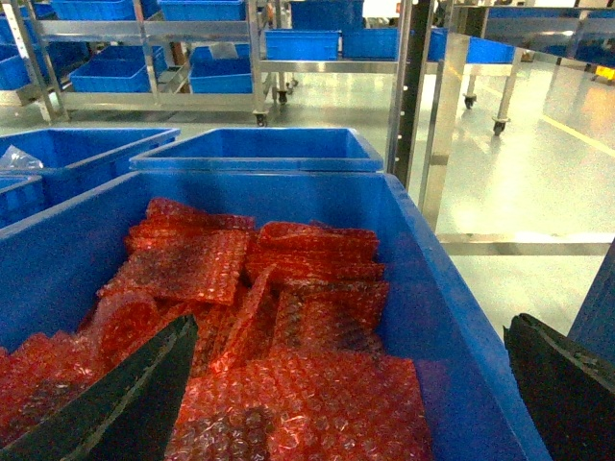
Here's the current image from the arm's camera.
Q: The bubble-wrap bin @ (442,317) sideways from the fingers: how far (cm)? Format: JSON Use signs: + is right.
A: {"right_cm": 6}
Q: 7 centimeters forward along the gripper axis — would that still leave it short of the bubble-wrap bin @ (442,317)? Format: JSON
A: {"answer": true}
